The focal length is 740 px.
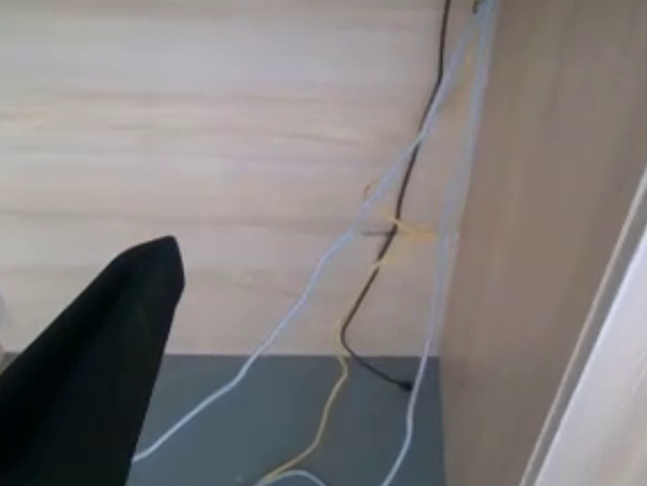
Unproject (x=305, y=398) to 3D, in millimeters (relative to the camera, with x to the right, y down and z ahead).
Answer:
(-28, 273, 1309)

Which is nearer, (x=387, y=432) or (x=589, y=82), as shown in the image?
(x=589, y=82)

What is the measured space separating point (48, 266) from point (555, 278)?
0.901 metres

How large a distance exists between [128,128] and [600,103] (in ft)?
2.328

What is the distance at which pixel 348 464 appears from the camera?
1.223 metres

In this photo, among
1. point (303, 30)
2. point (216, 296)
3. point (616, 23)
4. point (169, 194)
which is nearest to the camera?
point (616, 23)

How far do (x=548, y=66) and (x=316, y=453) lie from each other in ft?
2.646

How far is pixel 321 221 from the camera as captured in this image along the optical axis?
1.144m

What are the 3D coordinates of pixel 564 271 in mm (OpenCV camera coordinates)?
(190, 23, 573)

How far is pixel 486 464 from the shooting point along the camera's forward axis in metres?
0.854

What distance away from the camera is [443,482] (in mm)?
1195

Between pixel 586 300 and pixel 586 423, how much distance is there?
0.121 metres

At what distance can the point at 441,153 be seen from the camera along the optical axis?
40.22 inches

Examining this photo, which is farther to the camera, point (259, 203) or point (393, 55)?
point (259, 203)

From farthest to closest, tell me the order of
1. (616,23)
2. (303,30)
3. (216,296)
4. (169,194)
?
(216,296) → (169,194) → (303,30) → (616,23)

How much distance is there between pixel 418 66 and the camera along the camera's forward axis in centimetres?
95.0

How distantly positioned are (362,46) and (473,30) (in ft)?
0.463

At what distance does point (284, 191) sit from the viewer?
1111 mm

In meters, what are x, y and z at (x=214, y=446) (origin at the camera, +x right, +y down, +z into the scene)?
(-0.177, 0.340, 1.263)

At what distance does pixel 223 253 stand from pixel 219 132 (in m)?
0.229

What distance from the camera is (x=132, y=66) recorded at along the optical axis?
989 mm

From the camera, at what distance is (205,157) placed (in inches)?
42.52

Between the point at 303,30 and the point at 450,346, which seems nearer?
the point at 303,30
